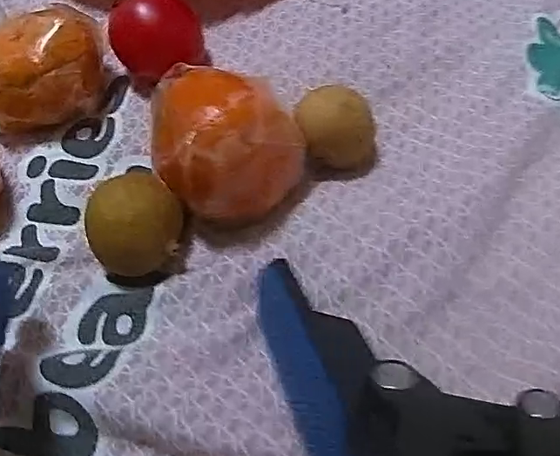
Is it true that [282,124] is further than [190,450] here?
Yes

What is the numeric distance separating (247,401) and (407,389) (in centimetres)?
4.3

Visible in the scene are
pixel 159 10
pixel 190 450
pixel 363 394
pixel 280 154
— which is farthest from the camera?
pixel 159 10

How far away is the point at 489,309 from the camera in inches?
4.89

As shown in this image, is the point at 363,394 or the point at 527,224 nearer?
the point at 363,394

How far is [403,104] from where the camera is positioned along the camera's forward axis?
15.4cm

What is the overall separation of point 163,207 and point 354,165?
5.3cm

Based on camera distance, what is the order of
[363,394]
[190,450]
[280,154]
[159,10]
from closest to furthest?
[363,394]
[190,450]
[280,154]
[159,10]

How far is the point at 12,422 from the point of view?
0.347 feet

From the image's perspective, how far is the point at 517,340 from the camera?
0.395ft

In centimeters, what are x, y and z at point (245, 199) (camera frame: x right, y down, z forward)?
(-0.9, -0.7, 13.1)

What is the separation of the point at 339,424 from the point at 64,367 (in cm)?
6.8

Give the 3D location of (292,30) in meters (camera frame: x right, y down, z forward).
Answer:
(0.006, -0.064, 0.168)

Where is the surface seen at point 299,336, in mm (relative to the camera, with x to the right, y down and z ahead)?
(4, 20, 99)

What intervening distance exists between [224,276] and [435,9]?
0.383 feet

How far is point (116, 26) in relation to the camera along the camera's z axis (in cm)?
15.2

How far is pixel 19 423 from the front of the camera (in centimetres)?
10.6

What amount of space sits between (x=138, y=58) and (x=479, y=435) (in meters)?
0.137

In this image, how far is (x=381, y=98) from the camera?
0.155m

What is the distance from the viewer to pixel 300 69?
162 millimetres

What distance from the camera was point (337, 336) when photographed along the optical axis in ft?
0.322
